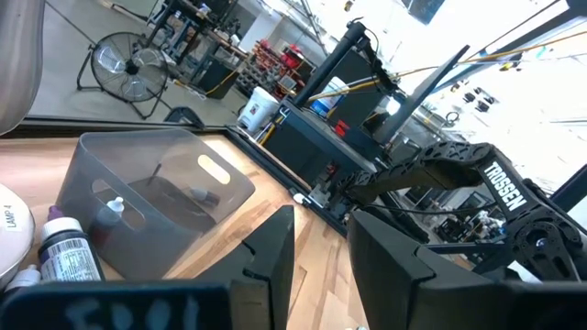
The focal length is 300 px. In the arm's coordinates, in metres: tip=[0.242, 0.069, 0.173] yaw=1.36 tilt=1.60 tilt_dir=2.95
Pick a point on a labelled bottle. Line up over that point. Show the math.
Labelled bottle: at (64, 252)
Going straight down, the gripper lands: below the image
Offset right in the image ≈ -0.098 m
Offset up in the image ≈ 0.082 m
Image right, in the arm's axes = (cos(yaw), sin(yaw)) = (cos(1.36), sin(1.36)) = (0.209, 0.978)
Image up, in the arm's axes = (-sin(yaw), cos(yaw)) = (-0.978, 0.209)
Move = offset right · image right + offset up · image up = -0.098 · (0.209, 0.978) + 0.082 · (-0.978, 0.209) = (-0.101, -0.079) m
Goal = tip + move = (0.242, 0.069) + (-0.101, -0.079) = (0.141, -0.010) m
Length of the move = √((-0.101)² + (-0.079)²) = 0.128 m
Lined up already (within 0.02 m)? 0.128 ≥ 0.02, so no
